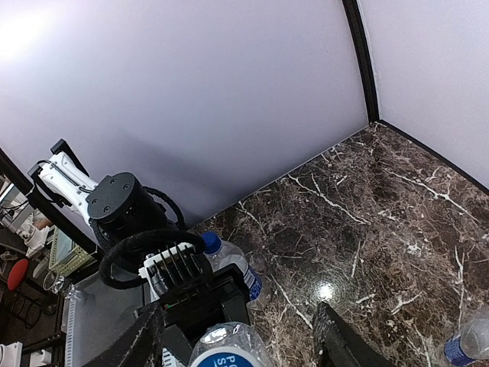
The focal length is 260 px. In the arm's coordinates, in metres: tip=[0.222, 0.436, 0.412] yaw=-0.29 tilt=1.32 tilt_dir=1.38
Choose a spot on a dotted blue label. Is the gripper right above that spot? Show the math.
Dotted blue label: pixel (221, 357)
Spot straight below the gripper: below the picture
Offset right in the picture ≈ -0.009 m
Offset up in the picture ≈ -0.015 m (measured in the arm's xy plane; from this camera angle, the point appears above the landing spot)
Picture right, in the arm's axes = (cos(yaw), sin(yaw)) = (cos(-0.29), sin(-0.29)) = (0.958, -0.286)
Picture up, in the arm's axes = (-sin(yaw), cos(yaw)) = (0.286, 0.958)
Move = offset right × picture right + offset up × picture up = -0.009 × (0.958, -0.286) + (-0.015) × (0.286, 0.958) = (-0.013, -0.012) m
Target = tip + move = (0.222, 0.436) + (-0.013, -0.012) = (0.209, 0.424) m
Distance to move = √((-0.013)² + (-0.012)²) = 0.018 m
Lined up (within 0.02 m)? 0.018 < 0.02, so yes
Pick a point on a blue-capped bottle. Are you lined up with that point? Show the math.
Blue-capped bottle: pixel (221, 252)
Spot straight below the gripper: below the picture
Offset right in the picture ≈ -0.103 m
Offset up in the picture ≈ 0.181 m
Picture right, in the arm's axes = (cos(yaw), sin(yaw)) = (cos(-0.29), sin(-0.29)) = (0.958, -0.286)
Picture up, in the arm's axes = (-sin(yaw), cos(yaw)) = (0.286, 0.958)
Move = offset right × picture right + offset up × picture up = -0.103 × (0.958, -0.286) + 0.181 × (0.286, 0.958) = (-0.047, 0.203) m
Target = tip + move = (0.222, 0.436) + (-0.047, 0.203) = (0.175, 0.639) m
Distance to move = √((-0.047)² + 0.203²) = 0.208 m
Lined up (within 0.02 m)? 0.208 ≥ 0.02, so no
